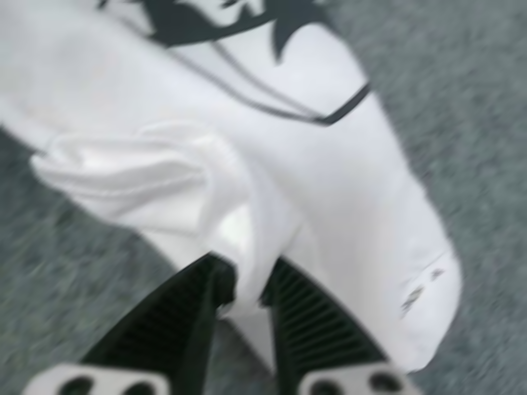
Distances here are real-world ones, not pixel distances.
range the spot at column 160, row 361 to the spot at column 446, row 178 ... 18.8 cm
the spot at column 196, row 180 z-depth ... 12.9 cm
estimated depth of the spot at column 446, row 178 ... 21.4 cm
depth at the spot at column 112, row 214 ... 13.4 cm
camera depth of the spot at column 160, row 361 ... 8.2 cm
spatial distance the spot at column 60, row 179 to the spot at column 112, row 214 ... 2.0 cm
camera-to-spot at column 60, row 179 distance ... 12.4 cm
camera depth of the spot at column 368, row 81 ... 19.3 cm
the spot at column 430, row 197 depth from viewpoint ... 20.9 cm
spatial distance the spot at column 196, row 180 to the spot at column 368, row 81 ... 11.4 cm
